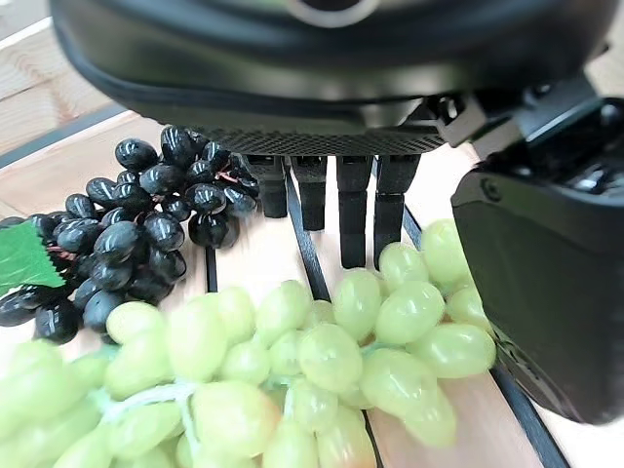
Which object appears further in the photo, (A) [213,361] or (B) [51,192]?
(B) [51,192]

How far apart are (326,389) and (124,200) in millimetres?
185

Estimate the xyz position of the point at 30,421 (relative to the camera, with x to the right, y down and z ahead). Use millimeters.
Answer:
(-111, 67, 108)

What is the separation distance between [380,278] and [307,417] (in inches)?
2.66

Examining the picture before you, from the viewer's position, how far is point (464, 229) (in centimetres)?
7.7

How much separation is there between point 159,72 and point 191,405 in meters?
0.112

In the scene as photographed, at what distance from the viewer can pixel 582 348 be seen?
7.0 centimetres

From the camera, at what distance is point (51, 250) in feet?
0.610

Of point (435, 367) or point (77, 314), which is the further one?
point (77, 314)

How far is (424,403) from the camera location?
10.2 centimetres

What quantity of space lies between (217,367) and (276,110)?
103 millimetres

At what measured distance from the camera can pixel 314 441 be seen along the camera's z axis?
0.353 ft

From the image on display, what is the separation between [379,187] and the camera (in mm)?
137

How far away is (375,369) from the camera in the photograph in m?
0.107

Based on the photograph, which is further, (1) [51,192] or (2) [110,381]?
(1) [51,192]

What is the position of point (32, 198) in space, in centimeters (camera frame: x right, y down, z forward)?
(-27.4, -4.1, 27.5)

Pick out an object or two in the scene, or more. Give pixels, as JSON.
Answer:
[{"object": "green grapes", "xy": [322, 362]}]

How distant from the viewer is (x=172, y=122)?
0.062 m
